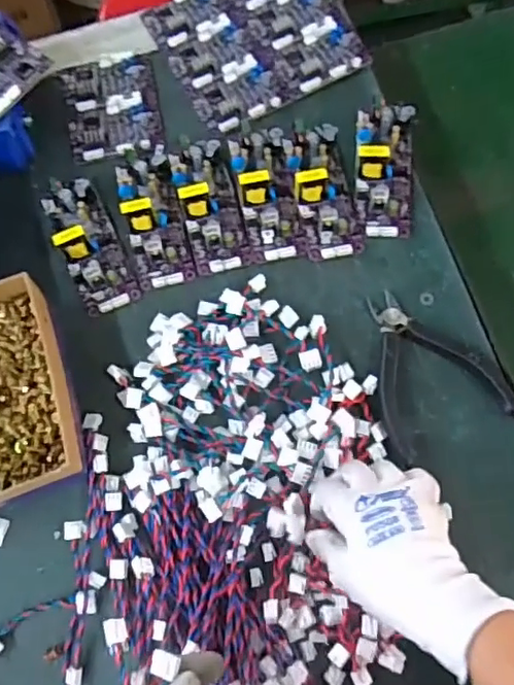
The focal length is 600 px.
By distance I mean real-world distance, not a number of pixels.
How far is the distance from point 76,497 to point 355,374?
0.860 ft

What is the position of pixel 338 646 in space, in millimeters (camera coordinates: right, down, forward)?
(61, 229, 438)

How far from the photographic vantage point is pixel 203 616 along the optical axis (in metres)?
0.443

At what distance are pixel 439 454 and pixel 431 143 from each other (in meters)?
0.386

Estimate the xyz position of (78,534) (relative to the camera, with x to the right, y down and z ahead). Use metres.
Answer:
(-0.145, 0.156, 0.477)

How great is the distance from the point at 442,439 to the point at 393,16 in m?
1.552

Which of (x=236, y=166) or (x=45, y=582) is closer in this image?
(x=45, y=582)

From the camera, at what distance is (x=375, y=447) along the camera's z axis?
0.503 metres

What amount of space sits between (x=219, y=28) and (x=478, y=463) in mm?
518

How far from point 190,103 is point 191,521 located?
1.392 ft

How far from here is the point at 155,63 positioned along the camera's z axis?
0.654 m

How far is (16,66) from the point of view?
0.569 meters

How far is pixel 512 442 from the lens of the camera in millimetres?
499

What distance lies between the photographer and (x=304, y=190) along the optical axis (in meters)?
0.581

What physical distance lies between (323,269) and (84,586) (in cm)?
34.6

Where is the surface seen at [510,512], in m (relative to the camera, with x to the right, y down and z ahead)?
(0.206, 0.138, 0.479)

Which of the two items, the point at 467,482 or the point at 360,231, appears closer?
the point at 467,482

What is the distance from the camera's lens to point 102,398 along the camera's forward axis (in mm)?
528

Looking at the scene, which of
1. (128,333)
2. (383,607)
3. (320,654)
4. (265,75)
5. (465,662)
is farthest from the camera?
(265,75)

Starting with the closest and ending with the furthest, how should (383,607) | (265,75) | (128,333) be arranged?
(383,607) → (128,333) → (265,75)

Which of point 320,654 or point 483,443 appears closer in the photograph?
point 320,654

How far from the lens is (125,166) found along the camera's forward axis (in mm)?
598

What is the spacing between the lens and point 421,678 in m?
0.431
